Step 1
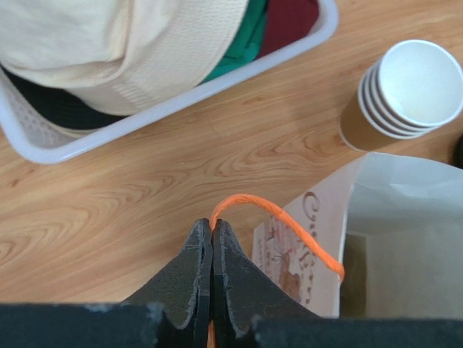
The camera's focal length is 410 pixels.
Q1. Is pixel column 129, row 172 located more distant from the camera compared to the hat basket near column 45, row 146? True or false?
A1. true

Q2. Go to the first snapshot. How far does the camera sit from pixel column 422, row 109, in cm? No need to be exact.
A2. about 39 cm

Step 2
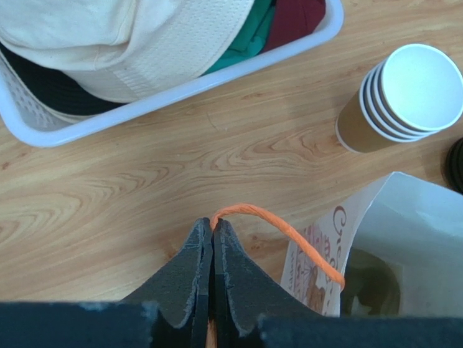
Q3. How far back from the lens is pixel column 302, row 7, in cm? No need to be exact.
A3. about 40 cm

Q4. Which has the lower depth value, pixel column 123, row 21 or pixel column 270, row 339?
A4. pixel column 270, row 339

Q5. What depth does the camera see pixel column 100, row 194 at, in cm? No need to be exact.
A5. about 44 cm

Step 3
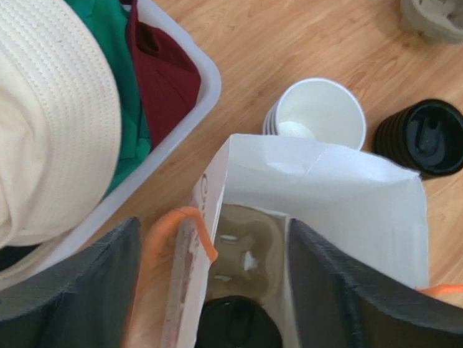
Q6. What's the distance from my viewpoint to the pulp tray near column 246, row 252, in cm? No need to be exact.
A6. about 46 cm

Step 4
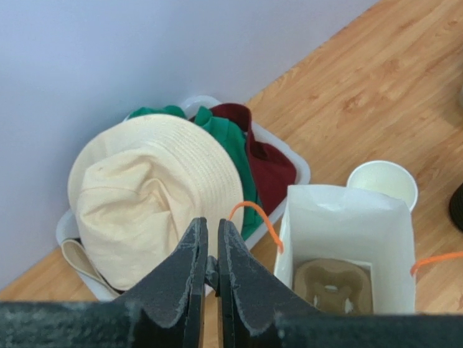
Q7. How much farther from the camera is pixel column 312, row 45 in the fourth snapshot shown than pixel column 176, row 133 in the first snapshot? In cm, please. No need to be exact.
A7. 35 cm

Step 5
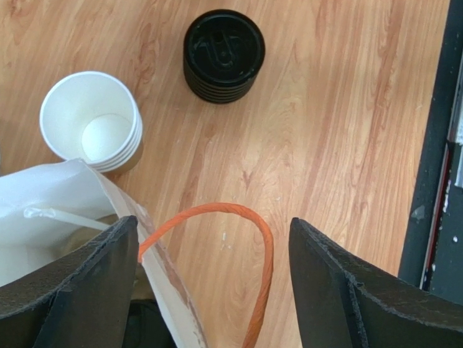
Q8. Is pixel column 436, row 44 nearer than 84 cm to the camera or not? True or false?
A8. true

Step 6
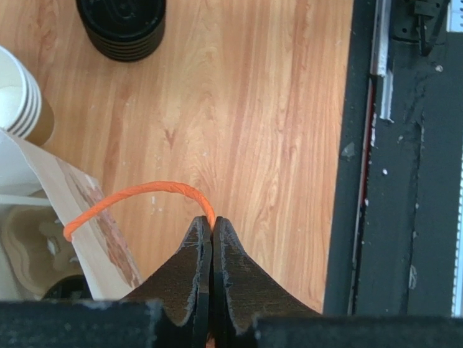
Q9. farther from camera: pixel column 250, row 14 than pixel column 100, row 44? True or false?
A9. true

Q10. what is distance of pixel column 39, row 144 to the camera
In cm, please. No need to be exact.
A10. about 44 cm

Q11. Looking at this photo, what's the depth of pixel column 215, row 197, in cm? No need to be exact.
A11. about 47 cm

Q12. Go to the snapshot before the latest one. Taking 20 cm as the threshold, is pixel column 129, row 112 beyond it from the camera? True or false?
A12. true

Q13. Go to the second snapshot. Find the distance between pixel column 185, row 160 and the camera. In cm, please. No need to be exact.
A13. about 47 cm

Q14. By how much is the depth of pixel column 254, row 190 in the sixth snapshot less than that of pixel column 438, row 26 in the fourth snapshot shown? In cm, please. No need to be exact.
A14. 34 cm

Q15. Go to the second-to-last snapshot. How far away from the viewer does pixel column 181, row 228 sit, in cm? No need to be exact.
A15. about 48 cm

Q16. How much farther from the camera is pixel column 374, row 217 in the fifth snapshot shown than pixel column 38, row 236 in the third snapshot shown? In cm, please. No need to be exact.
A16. 12 cm

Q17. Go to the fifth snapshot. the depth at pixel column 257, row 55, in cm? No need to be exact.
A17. about 45 cm

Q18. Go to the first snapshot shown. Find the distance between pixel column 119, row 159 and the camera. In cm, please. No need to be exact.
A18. about 46 cm

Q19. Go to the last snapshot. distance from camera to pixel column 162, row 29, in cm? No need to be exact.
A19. about 43 cm

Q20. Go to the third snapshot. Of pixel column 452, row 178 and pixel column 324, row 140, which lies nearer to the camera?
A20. pixel column 324, row 140

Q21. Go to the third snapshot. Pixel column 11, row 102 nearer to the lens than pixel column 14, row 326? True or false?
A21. false

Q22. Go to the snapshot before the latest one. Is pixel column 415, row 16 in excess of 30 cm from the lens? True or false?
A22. true

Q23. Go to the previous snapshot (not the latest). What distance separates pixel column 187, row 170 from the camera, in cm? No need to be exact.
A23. about 49 cm

